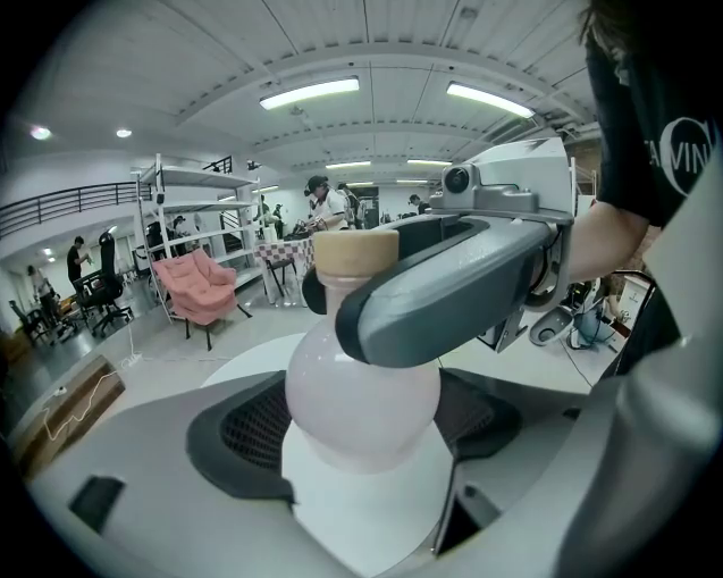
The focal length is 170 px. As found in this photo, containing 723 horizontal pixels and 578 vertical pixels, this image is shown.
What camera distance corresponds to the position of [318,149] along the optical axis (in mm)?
3527

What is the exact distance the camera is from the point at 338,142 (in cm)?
326.4

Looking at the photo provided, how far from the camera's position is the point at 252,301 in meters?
2.15

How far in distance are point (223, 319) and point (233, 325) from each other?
26.7 centimetres

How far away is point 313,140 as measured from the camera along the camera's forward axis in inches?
117.37

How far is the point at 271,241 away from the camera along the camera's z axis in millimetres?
1831

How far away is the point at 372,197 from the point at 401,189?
96.1 cm

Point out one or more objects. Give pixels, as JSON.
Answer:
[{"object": "bottle", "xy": [362, 396]}]

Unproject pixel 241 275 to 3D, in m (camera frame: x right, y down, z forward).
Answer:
(-2.147, -0.242, 2.686)

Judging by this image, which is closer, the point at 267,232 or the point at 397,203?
the point at 267,232

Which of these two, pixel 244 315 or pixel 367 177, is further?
pixel 367 177

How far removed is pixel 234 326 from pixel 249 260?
7.121 ft

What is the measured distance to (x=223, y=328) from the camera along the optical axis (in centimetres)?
155.2

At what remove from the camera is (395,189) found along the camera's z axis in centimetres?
501.0

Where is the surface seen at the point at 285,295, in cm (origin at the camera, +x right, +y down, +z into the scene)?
(-106.5, 9.6, 228.0)

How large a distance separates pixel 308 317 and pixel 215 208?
2.35m

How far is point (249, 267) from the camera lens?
10.577 feet
